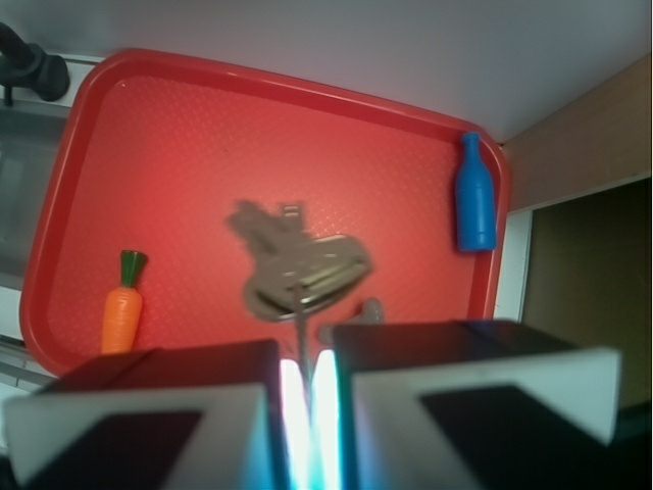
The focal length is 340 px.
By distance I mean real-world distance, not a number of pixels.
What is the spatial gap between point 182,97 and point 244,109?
5.8 cm

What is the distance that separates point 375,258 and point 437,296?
0.223 feet

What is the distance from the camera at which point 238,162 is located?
0.987 feet

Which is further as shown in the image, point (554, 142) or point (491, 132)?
point (491, 132)

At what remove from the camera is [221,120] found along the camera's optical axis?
0.303m

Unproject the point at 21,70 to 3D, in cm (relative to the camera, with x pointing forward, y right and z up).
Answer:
(25.6, -24.6, 15.3)

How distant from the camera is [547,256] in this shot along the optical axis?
31.0cm

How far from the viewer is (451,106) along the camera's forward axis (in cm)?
30.0

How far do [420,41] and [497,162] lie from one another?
0.146 m

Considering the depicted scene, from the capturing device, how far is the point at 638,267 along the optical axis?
223mm

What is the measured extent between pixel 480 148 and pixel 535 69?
9.2 cm

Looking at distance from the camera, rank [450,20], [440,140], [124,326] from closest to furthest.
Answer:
1. [450,20]
2. [124,326]
3. [440,140]

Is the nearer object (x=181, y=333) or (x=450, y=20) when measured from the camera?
(x=450, y=20)

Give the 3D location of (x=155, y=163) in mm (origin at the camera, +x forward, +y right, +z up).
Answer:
(294, -137, 76)

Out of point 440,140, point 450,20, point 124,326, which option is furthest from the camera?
point 440,140

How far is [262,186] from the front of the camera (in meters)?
0.301

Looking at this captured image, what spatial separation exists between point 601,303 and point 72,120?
1.536 ft

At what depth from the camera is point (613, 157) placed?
208mm

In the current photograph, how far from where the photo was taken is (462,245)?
304mm

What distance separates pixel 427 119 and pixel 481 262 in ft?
0.472

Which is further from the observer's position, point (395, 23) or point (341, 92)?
point (341, 92)

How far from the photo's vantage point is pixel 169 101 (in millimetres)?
300

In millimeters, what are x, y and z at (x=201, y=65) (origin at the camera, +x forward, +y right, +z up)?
(294, -98, 165)
